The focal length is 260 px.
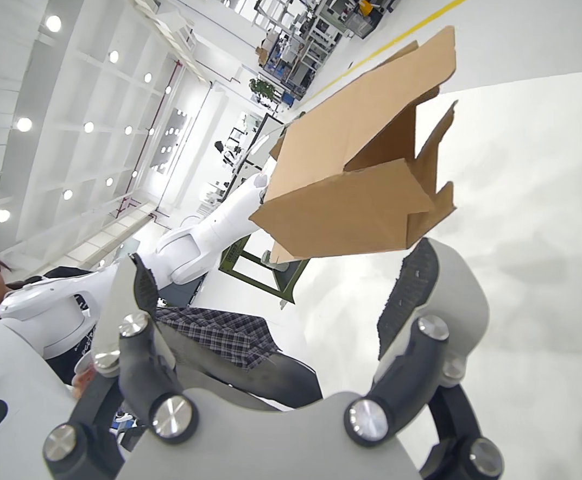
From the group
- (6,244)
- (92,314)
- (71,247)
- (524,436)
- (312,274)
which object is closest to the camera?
(524,436)

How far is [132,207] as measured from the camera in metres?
6.65

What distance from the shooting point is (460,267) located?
0.278ft

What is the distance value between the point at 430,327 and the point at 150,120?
7904mm

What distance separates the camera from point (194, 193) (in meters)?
6.76

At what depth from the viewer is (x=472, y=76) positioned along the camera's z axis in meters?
1.45

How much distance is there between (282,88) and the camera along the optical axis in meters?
5.72

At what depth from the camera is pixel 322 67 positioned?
5.48 metres

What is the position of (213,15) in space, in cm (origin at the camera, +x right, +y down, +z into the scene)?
(-156.4, -452.1, 489.0)

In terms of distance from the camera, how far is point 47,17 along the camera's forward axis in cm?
304.1

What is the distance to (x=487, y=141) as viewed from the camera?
0.37 metres

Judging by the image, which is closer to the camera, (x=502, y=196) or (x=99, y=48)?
(x=502, y=196)

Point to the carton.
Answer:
[354, 191]

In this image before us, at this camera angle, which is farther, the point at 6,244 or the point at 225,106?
the point at 225,106

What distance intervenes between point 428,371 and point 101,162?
23.302 ft

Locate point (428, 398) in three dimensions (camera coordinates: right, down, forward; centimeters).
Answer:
(3.6, 4.1, 6.7)

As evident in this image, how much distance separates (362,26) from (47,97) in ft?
16.24

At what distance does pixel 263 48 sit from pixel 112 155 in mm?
4131
